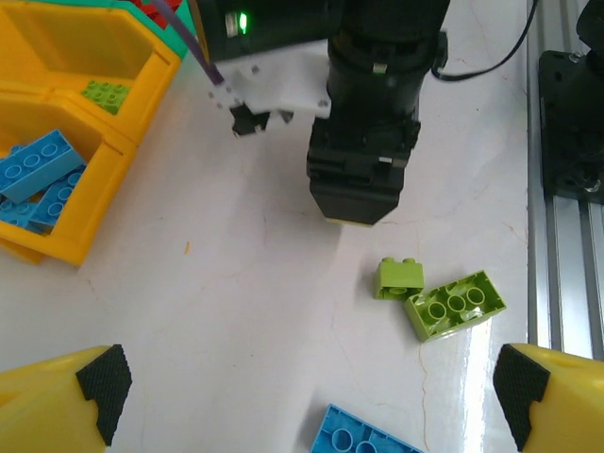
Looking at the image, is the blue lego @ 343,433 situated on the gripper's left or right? right
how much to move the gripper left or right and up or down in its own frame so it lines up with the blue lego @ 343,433 right: 2.4 cm, then down: 14.8 cm
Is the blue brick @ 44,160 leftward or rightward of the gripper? left
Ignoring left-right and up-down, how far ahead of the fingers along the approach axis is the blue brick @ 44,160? 23.6 cm
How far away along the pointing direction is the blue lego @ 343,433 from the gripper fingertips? 8.5 cm
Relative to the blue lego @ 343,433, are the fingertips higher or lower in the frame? higher
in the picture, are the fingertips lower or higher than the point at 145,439 higher
